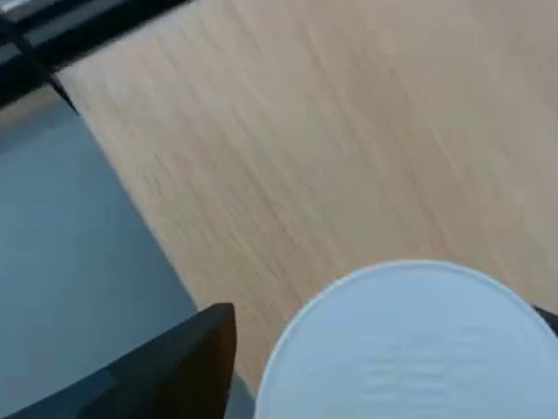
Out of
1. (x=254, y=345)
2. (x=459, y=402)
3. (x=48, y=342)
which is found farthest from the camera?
(x=48, y=342)

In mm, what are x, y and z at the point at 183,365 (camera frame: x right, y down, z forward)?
(-15, 24, 78)

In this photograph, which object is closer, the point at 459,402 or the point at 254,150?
the point at 459,402

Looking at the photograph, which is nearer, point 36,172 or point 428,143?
point 428,143

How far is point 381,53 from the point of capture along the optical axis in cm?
15.0

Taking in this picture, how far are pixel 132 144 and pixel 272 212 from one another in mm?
44

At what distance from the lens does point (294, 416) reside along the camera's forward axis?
0.07 m

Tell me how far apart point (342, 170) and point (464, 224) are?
3.7 cm

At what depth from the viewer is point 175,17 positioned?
0.514 ft

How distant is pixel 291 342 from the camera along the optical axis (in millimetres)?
70

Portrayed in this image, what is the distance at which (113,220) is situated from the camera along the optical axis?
184 millimetres

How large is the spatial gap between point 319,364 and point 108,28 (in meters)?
0.17

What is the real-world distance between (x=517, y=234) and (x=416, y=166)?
0.03 metres

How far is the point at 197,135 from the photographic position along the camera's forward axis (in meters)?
0.14

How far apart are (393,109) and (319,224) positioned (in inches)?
1.63

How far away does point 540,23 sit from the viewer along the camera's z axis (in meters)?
0.15

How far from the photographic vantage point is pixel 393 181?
139 mm

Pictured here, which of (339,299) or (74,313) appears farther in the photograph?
(74,313)

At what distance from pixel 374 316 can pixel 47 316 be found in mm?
143

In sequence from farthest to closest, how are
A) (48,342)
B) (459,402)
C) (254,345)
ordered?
1. (48,342)
2. (254,345)
3. (459,402)

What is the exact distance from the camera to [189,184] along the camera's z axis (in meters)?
0.14

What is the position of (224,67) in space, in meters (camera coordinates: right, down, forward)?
(-0.015, -0.041, 0.151)

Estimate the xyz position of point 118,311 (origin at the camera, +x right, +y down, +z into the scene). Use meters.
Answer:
(-0.054, 0.035, 0.175)
